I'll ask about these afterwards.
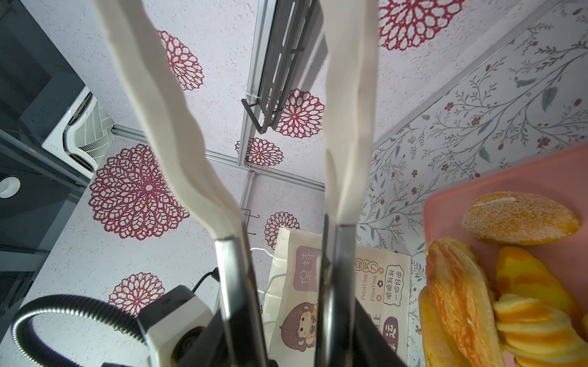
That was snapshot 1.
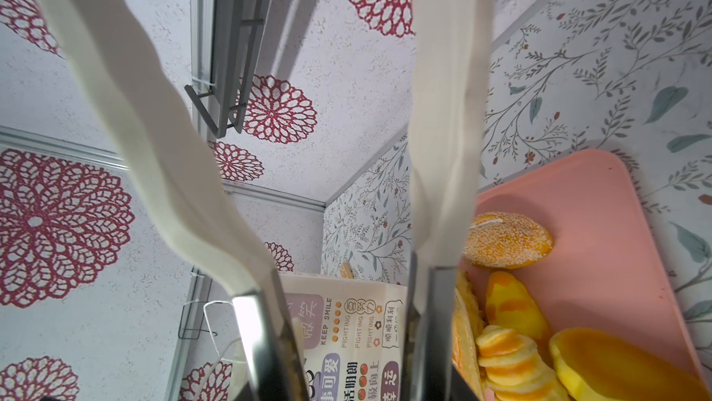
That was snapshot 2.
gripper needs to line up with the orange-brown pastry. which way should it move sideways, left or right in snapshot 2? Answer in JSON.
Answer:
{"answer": "right"}
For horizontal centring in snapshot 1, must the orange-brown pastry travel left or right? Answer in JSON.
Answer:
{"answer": "left"}
